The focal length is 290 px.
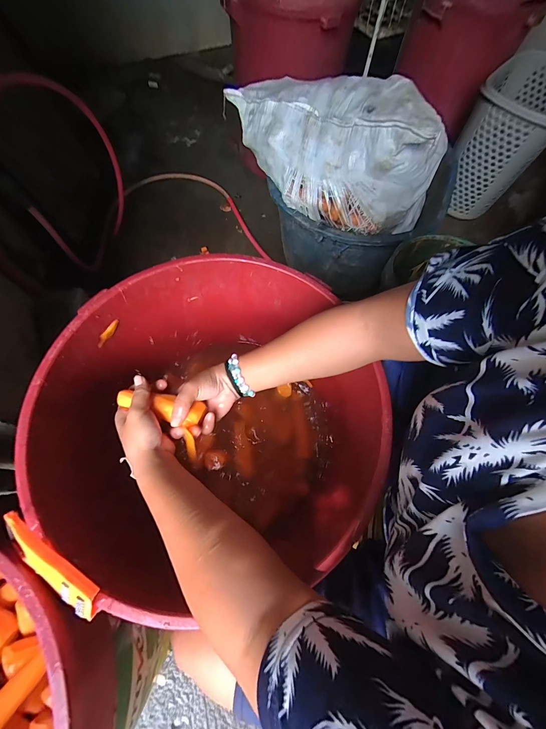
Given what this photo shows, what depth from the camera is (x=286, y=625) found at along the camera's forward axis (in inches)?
7.96

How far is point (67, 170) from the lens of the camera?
43.70 inches

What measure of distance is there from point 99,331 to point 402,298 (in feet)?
1.309

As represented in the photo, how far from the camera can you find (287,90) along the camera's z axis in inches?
32.22

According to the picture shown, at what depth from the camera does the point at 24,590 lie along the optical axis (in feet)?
0.887

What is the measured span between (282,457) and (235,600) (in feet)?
1.185

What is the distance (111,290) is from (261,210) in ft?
3.416

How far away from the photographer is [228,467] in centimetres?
55.6

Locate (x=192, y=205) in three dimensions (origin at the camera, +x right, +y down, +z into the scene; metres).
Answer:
(-0.362, -0.712, 1.306)

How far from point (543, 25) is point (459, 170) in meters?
0.581

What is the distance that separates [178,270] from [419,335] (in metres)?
0.349

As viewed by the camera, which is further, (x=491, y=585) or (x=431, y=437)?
(x=431, y=437)

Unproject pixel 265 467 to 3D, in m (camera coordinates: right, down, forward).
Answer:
(-0.014, 0.200, 0.567)

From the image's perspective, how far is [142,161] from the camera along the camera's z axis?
1.421m

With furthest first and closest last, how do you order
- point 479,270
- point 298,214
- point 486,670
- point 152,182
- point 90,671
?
point 152,182 → point 298,214 → point 90,671 → point 479,270 → point 486,670

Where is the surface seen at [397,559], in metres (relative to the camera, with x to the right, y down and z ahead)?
(0.090, 0.141, 0.211)

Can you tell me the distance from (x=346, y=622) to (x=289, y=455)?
392mm

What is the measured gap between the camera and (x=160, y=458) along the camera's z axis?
338 mm

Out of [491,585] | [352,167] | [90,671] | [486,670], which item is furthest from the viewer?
[352,167]

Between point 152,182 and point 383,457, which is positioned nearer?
point 383,457

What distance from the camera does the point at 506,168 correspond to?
3.692 feet

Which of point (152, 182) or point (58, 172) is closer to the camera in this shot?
point (58, 172)

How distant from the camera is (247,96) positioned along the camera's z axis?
883 mm
